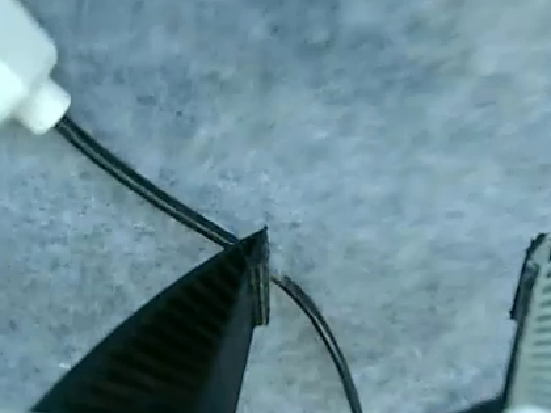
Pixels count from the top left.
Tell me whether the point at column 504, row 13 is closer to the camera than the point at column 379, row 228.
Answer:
Yep
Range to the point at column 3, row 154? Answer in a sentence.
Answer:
The distance from the camera to the point at column 3, row 154 is 14.7 cm.
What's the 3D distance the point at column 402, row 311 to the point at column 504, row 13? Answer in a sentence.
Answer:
distance from the point at column 402, row 311 to the point at column 504, row 13 is roughly 8.5 cm
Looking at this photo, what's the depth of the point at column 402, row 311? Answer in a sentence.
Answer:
In this image, the depth of the point at column 402, row 311 is roughly 17.0 cm.
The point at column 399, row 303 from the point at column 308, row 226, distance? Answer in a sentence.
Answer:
From the point at column 399, row 303 to the point at column 308, row 226 it is 3.7 cm.
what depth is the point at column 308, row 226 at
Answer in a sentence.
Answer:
The camera sees the point at column 308, row 226 at a depth of 15.5 cm.
